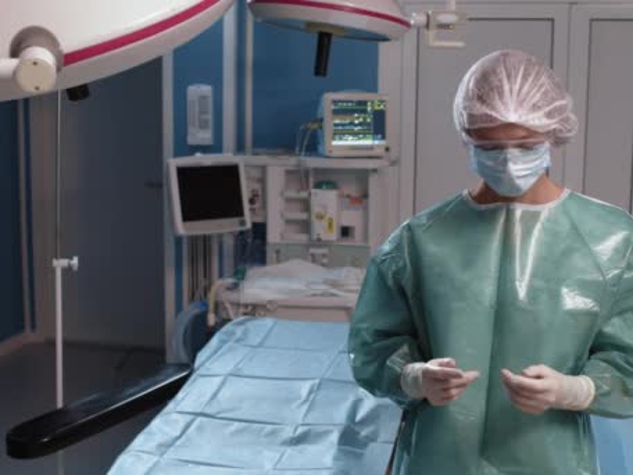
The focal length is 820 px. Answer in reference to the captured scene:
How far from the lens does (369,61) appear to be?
4.13 meters

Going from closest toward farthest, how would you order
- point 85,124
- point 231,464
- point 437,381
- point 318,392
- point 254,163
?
point 437,381
point 231,464
point 318,392
point 254,163
point 85,124

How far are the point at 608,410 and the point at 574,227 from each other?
304mm

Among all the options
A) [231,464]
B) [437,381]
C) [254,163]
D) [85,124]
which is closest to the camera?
[437,381]

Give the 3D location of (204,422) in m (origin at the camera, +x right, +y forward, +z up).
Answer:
(-0.28, 2.07, -0.47)

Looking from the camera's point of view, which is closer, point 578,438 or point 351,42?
point 578,438

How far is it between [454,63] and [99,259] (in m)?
2.58

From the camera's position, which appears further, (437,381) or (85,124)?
(85,124)

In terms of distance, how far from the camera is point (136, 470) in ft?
5.85

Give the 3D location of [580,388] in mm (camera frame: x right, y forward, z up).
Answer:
(412, 1259, -235)

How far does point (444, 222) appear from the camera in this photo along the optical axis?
1.42 m

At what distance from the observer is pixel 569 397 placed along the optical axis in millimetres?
1254

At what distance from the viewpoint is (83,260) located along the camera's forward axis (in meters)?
5.27

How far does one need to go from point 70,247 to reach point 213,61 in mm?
1853

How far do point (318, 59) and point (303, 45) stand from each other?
7.15ft

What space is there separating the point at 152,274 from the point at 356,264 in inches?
69.5

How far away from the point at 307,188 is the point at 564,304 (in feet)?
8.54

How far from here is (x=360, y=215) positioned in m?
3.84

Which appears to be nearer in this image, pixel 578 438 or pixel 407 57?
pixel 578 438

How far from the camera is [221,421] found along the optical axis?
2.09 m

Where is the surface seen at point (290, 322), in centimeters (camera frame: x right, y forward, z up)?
(-9, 297, -31)

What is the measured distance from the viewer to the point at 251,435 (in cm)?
203

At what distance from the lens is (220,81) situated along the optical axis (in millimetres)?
4128
